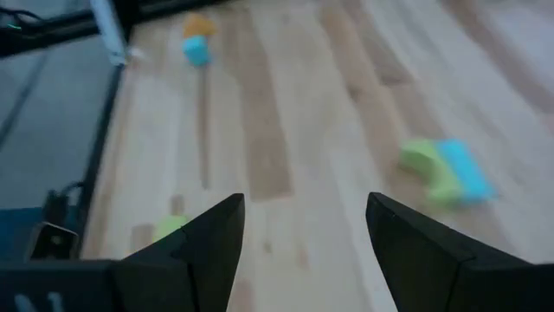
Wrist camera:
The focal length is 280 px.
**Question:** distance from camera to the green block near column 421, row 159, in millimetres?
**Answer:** Around 264 mm.

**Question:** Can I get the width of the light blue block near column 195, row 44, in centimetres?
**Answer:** Around 3.4 cm.

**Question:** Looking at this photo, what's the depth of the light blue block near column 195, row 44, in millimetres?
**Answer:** Around 405 mm.

